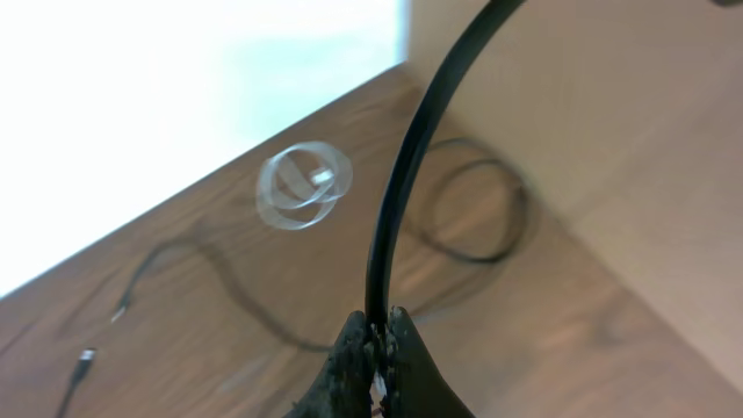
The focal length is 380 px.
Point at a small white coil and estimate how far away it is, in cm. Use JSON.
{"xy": [320, 191], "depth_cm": 62.3}
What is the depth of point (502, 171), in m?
0.628
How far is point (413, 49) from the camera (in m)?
0.670
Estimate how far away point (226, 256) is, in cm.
58.0
